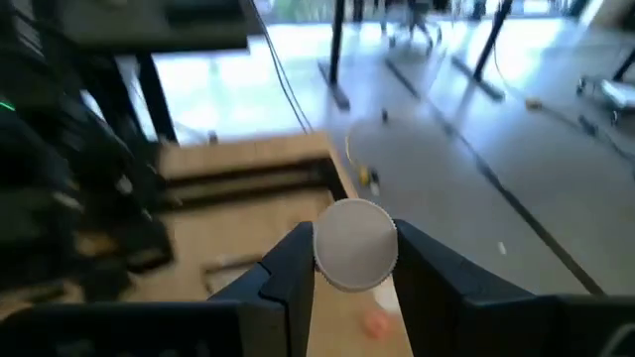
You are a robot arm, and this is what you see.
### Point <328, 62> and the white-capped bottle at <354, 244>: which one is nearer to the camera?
The white-capped bottle at <354, 244>.

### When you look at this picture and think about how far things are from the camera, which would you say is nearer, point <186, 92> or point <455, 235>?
Point <455, 235>.

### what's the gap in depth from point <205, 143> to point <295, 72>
2.00 m.

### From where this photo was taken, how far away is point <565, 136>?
2.27 m.

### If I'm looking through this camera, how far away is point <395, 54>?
3.04 m.

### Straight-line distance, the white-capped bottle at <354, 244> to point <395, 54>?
3.24 m.

